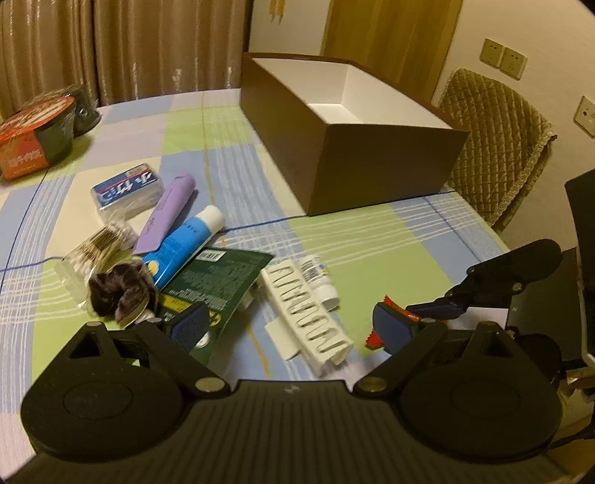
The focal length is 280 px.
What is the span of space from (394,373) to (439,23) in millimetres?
1049

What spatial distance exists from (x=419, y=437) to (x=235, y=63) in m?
1.571

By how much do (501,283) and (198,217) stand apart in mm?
270

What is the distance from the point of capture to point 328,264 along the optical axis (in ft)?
0.901

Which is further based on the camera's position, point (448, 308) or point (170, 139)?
point (170, 139)

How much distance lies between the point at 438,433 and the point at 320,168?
0.837 ft

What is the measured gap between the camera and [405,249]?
305mm

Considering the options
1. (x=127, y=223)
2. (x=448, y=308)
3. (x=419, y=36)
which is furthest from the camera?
(x=419, y=36)

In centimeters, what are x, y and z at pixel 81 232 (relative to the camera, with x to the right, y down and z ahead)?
(-24.4, -0.6, 25.3)

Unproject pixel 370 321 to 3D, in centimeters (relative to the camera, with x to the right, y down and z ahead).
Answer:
(7.1, 7.5, 23.5)

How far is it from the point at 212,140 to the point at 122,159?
0.148 metres

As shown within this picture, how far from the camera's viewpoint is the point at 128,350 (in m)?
0.078

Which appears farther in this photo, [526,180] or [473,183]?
[473,183]

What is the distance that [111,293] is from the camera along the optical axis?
18.3 centimetres

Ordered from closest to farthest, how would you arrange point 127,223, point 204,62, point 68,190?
point 127,223
point 68,190
point 204,62

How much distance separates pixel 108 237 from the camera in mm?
229

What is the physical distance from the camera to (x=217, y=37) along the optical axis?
3.613 ft

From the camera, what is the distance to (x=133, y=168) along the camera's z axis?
0.971 ft

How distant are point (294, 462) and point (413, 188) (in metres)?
0.383

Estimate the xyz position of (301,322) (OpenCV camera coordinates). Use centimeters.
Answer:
(0.6, 5.7, 18.0)

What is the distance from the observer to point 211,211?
268 mm

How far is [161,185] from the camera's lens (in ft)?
0.972
